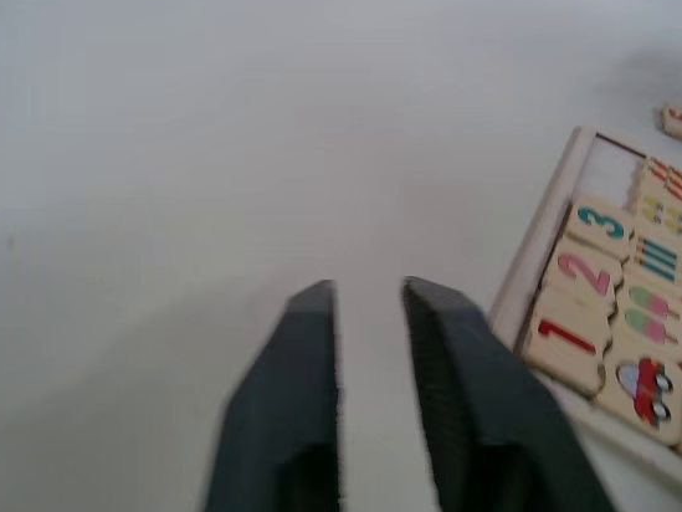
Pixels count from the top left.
Measured in 3D, the distance from point [447, 356] to point [513, 180] is 19.2 cm.
Relative to the camera, point [620, 480] sits at a depth of 15.4 cm.
From the lens, point [281, 347] is about 7.3 cm away.
The distance separating point [574, 347] and point [429, 395] is roughly 11.9 cm.
The distance from the camera to point [447, 356] is 7.1 cm.
Point [429, 395] is at a depth of 8.0 cm.
Looking at point [574, 347] and point [513, 180], what sits nearer the lens is point [574, 347].
The range from the camera to point [613, 315] is 19.4 cm.
